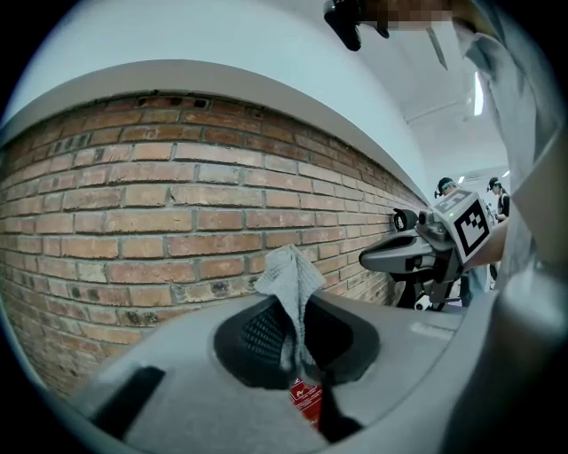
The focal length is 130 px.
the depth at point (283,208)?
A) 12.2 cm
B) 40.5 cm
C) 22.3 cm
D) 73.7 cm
B
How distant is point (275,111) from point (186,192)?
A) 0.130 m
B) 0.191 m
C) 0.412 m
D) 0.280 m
C
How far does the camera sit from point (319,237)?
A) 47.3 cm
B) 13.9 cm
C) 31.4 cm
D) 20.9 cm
A
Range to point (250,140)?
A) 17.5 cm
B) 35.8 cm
B
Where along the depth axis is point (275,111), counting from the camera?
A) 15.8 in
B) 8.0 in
A
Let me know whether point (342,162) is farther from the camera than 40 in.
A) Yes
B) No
B
